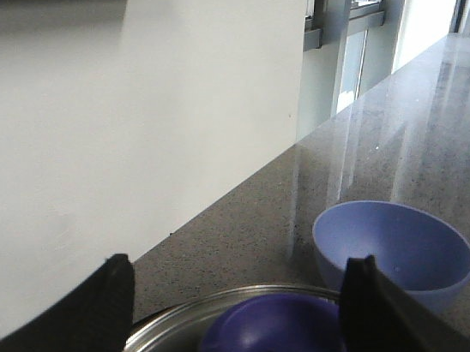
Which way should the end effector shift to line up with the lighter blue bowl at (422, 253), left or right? Right.
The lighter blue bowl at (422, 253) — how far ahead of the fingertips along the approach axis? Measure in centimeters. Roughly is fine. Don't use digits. Thirty centimetres.
